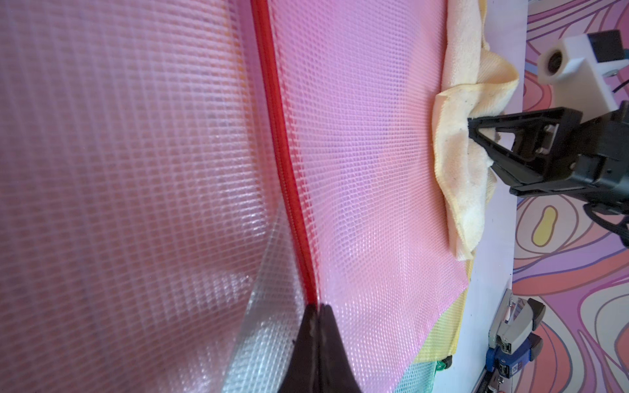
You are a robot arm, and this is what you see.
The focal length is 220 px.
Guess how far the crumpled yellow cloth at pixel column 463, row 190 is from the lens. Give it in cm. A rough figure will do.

It's roughly 20cm from the lens.

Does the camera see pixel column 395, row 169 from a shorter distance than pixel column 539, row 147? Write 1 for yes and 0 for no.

1

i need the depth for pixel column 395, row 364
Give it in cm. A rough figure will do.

Roughly 15cm from the viewpoint.

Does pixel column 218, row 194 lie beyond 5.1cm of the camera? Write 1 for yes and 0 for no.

1

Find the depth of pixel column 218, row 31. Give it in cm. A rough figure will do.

7cm or so.

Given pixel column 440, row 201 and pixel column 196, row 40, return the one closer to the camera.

The closer one is pixel column 196, row 40.

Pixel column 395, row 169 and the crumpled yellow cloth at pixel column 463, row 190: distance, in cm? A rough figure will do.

Roughly 10cm in a straight line.

